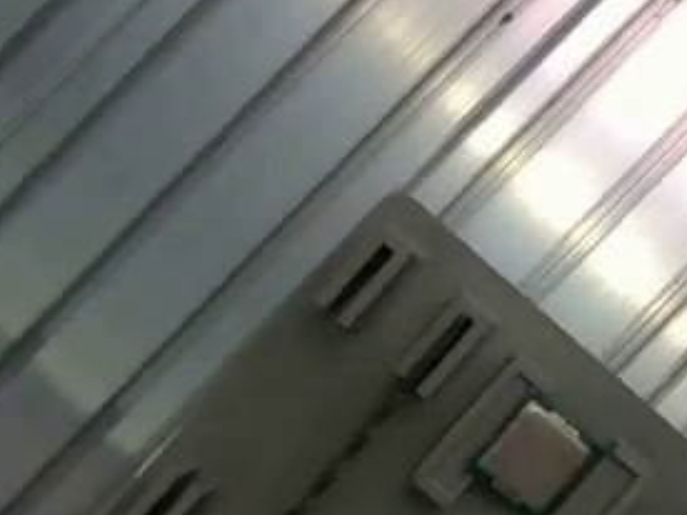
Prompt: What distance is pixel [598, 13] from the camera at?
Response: 0.366 m

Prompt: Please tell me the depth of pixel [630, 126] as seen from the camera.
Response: 0.361 m

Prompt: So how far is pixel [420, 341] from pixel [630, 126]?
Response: 0.114 m

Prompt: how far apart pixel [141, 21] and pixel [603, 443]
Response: 0.230 m

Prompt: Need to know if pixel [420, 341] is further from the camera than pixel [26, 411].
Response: nope

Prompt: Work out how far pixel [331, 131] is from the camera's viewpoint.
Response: 0.376 m

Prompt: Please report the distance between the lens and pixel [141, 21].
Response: 0.389 m

